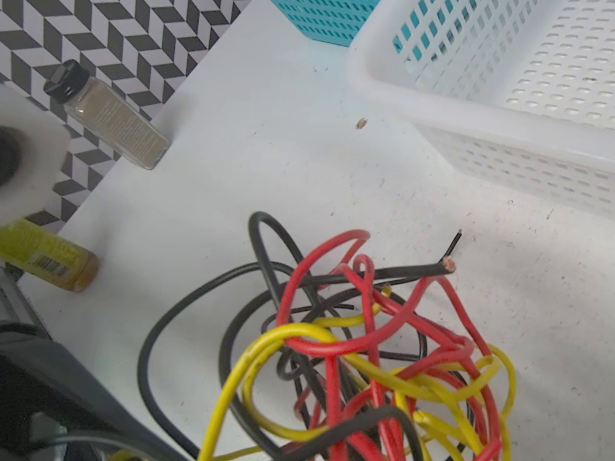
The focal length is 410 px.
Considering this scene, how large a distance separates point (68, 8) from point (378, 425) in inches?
25.44

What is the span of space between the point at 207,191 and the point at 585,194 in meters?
0.387

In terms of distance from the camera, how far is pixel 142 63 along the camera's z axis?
0.653m

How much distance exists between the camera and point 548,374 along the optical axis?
0.208 meters

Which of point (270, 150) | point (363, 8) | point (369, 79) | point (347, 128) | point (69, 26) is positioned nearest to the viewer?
point (369, 79)

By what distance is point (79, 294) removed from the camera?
0.530 metres

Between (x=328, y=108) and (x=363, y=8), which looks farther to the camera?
(x=328, y=108)

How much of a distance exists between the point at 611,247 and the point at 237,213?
34.0cm

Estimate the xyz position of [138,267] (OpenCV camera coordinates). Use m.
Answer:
(-0.174, 0.042, 0.497)

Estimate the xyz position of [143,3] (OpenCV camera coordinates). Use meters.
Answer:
(-0.199, -0.271, 0.638)

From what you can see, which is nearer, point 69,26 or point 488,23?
point 488,23

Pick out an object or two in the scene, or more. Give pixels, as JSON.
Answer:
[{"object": "strands", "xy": [374, 363]}]

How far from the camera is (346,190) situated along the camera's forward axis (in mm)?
378

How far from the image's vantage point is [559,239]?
0.243 meters

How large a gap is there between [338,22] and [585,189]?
30.0 cm

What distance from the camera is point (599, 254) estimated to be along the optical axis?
22.3 centimetres

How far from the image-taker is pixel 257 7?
0.680 m

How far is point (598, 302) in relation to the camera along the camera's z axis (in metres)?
0.211
